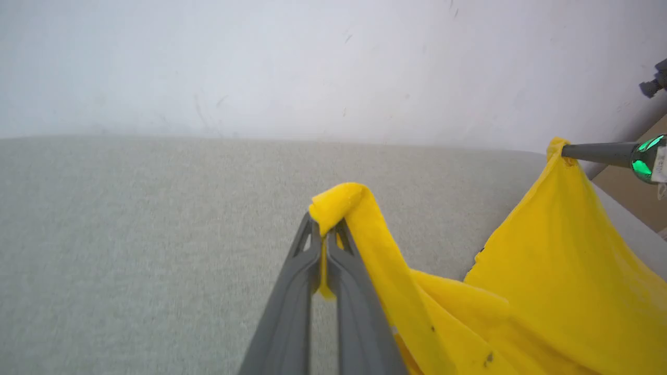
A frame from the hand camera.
Which is the far one, point (427, 21) or point (503, 99)?
a. point (427, 21) b. point (503, 99)
-> b
